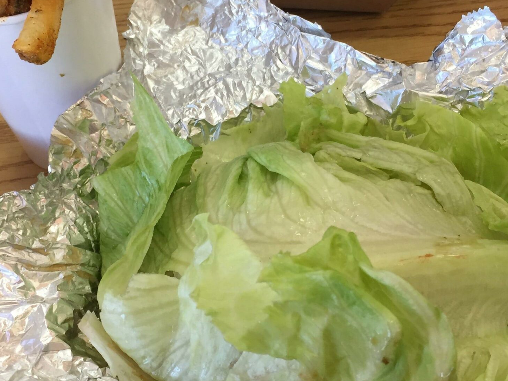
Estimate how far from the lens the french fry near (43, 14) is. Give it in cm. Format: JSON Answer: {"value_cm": 24.1}
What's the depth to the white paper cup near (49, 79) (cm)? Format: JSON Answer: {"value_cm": 29.0}
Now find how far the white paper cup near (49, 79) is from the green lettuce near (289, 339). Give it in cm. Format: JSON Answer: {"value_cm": 16.9}
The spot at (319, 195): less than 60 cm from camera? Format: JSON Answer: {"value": true}
